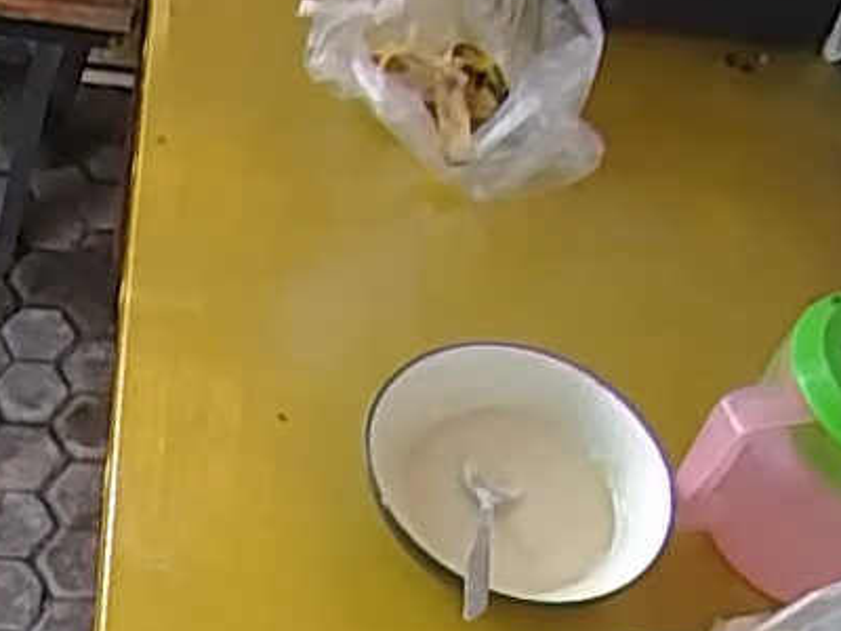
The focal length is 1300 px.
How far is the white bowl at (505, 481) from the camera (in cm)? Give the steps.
Endpoints: (366, 470), (671, 470)
Real span: about 17.3 cm
Span in pixels = 671 - 366 = 305 px
Distance from the camera = focal length * real span / span in pixels = 1300 * 17.3 / 305 = 73.7 cm
